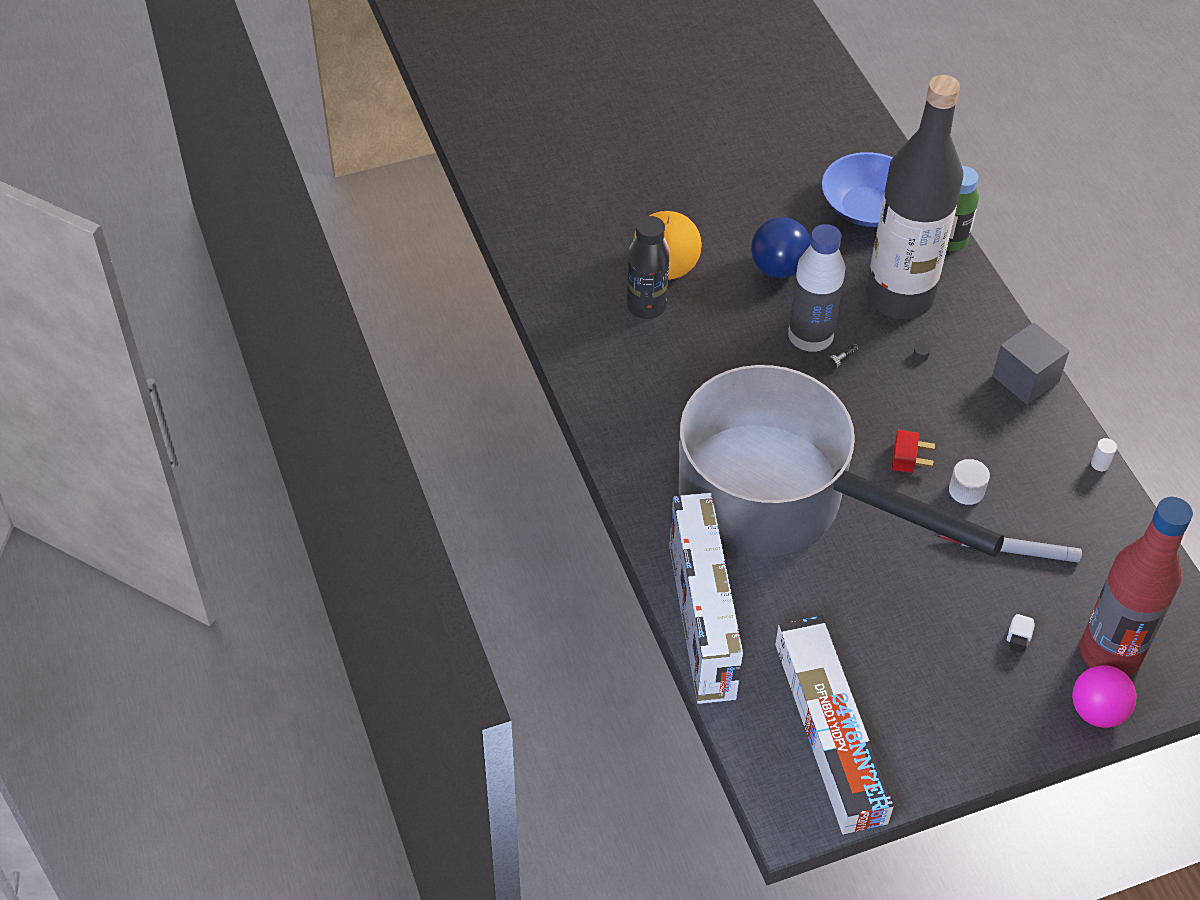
From this vantage point, how far off is the box located at (705,599)?
1.67 metres
From this vantage point, how far off is the bowl located at (857,186)?
2.12 metres
From this vantage point, how far off is the ball located at (779,247)?
1.98 metres
From this vantage point, how far off is the block located at (1030,363)?
1.90 metres
From this vantage point, how far off is the spot at (1107,714)?
1.66 metres
From this vantage point, how far off is the spot at (128,778)?
2.40 metres
distance from camera to the spot at (1178,285)?
2.96 metres
